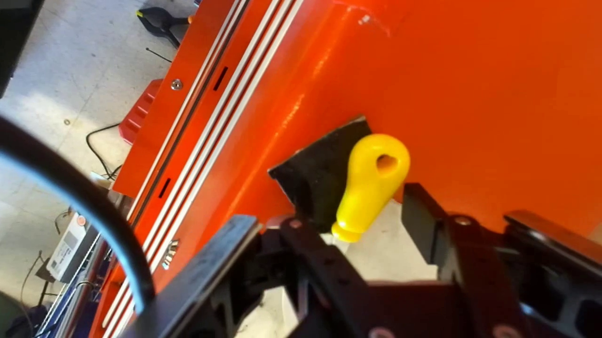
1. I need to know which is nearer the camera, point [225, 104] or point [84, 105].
Point [225, 104]
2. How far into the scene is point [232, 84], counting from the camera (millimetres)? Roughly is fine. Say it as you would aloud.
Three hundred seventy millimetres
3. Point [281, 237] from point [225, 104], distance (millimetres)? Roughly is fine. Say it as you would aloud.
Two hundred seventy-seven millimetres
